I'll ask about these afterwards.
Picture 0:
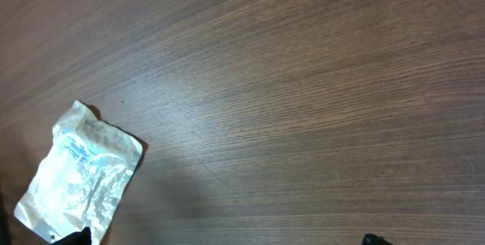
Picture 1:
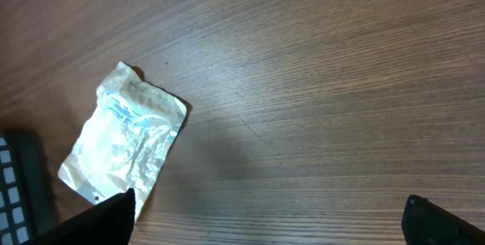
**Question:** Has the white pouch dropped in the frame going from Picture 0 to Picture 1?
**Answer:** no

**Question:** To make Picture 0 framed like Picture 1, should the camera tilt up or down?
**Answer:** down

